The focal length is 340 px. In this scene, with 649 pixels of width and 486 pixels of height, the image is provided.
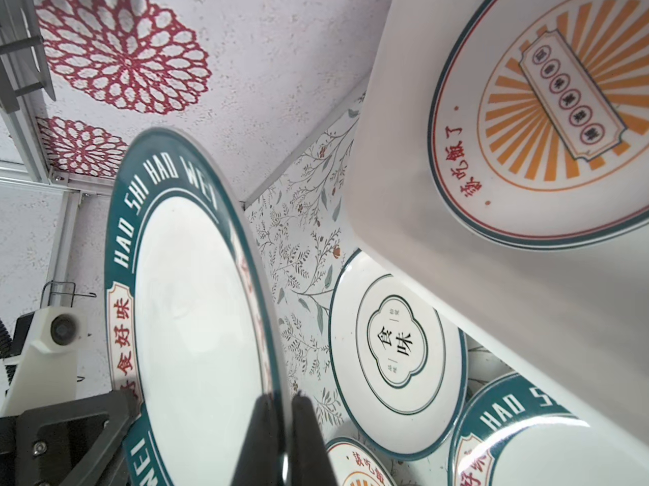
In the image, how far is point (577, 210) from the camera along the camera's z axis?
8.45 inches

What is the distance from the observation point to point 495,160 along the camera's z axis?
0.263 m

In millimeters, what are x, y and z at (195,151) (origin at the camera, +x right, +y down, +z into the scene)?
(-47, -31, 117)

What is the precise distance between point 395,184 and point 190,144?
0.765ft

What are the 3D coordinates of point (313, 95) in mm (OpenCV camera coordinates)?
(-18, -207, 504)

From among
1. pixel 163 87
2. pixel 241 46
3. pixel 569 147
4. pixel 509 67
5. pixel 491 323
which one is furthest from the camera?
pixel 163 87

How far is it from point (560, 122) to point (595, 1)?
67mm

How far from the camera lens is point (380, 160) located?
1.031 ft

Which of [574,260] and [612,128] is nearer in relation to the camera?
[612,128]

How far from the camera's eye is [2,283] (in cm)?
58.4

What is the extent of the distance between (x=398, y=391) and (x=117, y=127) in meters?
0.555

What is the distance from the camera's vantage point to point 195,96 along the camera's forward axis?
18.92 inches

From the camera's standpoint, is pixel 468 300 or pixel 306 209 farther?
pixel 306 209

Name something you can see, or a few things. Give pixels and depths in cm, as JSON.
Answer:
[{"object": "sunburst plate", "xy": [577, 79], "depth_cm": 22.1}]

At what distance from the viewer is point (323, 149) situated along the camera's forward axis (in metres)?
0.504

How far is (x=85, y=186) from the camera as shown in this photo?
67.2 centimetres

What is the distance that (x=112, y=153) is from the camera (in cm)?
60.4

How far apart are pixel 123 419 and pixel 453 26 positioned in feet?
1.173
